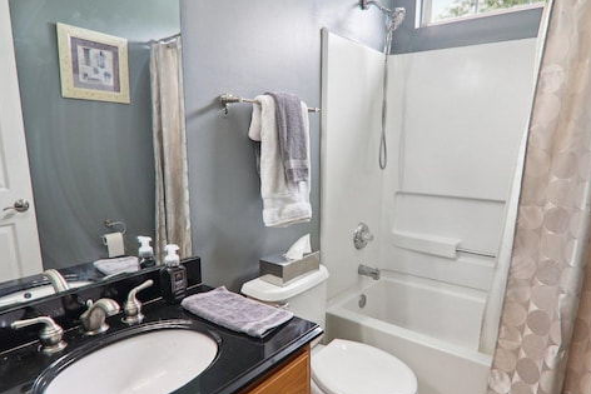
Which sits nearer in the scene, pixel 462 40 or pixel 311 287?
pixel 311 287

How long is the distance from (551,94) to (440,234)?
49.9 inches

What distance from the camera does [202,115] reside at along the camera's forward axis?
150cm

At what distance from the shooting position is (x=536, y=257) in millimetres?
1455

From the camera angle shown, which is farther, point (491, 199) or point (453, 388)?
point (491, 199)

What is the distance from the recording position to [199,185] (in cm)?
151

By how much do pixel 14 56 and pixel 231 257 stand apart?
998 millimetres

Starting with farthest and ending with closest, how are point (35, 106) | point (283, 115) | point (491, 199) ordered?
1. point (491, 199)
2. point (283, 115)
3. point (35, 106)

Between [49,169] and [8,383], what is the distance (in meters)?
0.52

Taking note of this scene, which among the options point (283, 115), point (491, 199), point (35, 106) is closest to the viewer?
point (35, 106)

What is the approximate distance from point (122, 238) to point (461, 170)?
1.95m

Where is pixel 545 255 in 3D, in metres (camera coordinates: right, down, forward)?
(0.95, 0.22, 1.41)

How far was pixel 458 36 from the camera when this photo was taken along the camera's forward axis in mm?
2383

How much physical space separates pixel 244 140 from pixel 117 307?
0.84 metres

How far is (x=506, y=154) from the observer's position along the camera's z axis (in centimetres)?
218

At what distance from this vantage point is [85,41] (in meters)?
1.12

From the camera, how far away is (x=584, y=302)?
1383 mm

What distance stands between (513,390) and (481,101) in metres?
1.56

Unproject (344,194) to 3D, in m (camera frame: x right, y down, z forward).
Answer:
(0.30, -0.01, 2.28)

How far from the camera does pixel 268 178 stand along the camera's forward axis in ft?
5.27

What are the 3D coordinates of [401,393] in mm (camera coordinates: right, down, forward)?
(397, 736, 1391)

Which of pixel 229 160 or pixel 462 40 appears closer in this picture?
pixel 229 160

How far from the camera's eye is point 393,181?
2626 millimetres
